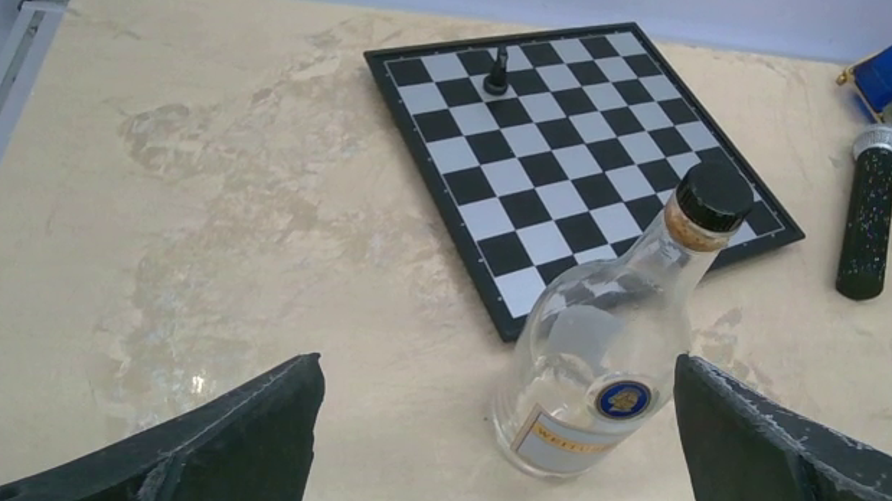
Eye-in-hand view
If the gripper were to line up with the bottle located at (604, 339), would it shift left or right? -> right
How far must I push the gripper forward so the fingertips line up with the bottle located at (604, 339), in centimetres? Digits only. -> 8.9
